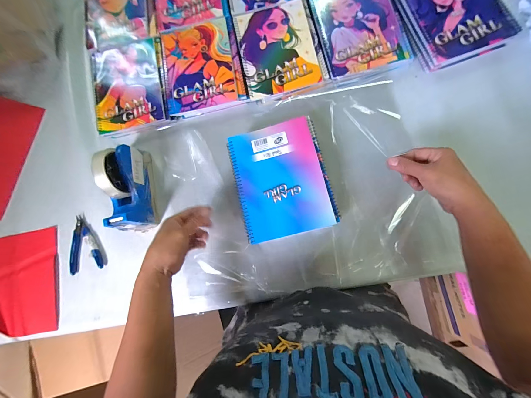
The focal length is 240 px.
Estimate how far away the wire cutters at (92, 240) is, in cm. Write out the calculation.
Edge pixels: (78, 215), (77, 272)
Physical size ≈ 12.0 cm
Apparent size = sqrt((78 - 77)^2 + (272 - 215)^2) = 57 px
Depth = focal length * physical size / apparent size = 240 * 12.0 / 57 = 50.5 cm
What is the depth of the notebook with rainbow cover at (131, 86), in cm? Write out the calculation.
Edge pixels: (117, 45), (131, 128)
Physical size ≈ 18.2 cm
Apparent size = sqrt((131 - 117)^2 + (128 - 45)^2) = 84 px
Depth = focal length * physical size / apparent size = 240 * 18.2 / 84 = 52.0 cm
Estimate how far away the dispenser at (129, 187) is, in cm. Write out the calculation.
Edge pixels: (125, 144), (125, 230)
Physical size ≈ 16.4 cm
Apparent size = 230 - 144 = 86 px
Depth = focal length * physical size / apparent size = 240 * 16.4 / 86 = 45.8 cm
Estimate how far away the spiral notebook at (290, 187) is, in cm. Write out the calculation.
Edge pixels: (268, 127), (294, 234)
Physical size ≈ 19.3 cm
Apparent size = sqrt((294 - 268)^2 + (234 - 127)^2) = 110 px
Depth = focal length * physical size / apparent size = 240 * 19.3 / 110 = 42.1 cm
